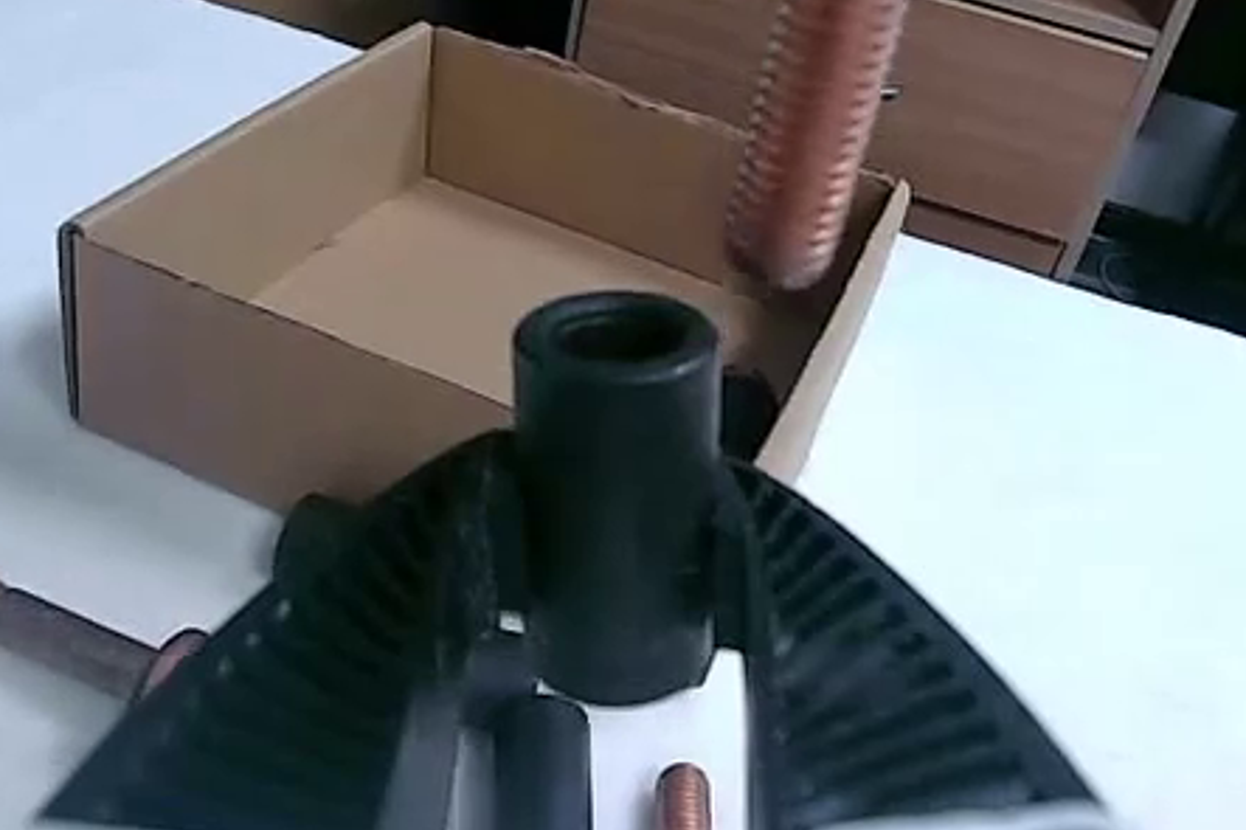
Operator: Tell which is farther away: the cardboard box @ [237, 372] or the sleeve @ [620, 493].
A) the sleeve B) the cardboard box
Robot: B)
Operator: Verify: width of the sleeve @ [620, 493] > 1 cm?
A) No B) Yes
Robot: B)
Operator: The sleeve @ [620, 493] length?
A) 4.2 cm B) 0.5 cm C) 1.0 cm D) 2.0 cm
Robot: A)
